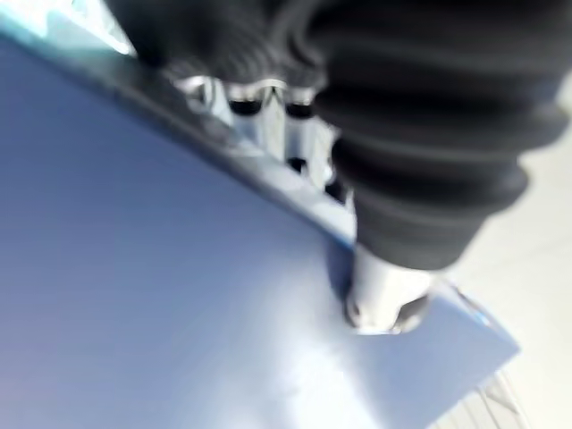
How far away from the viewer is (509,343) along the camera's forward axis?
140mm

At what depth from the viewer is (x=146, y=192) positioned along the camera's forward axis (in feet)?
0.226

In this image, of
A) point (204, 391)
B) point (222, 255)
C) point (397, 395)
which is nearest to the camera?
point (222, 255)

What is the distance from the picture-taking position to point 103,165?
0.205 ft

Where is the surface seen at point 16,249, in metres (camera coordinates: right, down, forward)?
(-0.071, 0.008, 0.069)

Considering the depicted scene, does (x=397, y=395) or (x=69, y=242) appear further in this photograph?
(x=397, y=395)

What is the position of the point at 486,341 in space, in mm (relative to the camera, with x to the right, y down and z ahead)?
(96, 60, 134)

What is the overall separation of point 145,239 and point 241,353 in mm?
56

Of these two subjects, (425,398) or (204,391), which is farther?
(425,398)

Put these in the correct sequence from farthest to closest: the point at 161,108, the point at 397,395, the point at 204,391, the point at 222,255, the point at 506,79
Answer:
the point at 397,395
the point at 204,391
the point at 222,255
the point at 161,108
the point at 506,79

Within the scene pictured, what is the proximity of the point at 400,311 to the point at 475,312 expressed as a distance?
7.0 centimetres

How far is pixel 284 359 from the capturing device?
0.108 m

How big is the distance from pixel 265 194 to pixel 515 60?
2.22 inches

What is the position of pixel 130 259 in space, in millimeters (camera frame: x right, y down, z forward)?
(-47, 11, 77)

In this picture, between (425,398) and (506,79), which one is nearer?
(506,79)

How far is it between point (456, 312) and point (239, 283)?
9.3 centimetres

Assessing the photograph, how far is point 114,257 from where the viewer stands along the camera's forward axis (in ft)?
0.250

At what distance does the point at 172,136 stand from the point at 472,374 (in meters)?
0.182

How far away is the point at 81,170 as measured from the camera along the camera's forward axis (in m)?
0.062

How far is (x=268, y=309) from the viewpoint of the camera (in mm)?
94

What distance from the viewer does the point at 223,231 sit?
7.8 centimetres

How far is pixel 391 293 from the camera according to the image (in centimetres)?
8.1

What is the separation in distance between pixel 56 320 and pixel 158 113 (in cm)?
7.2
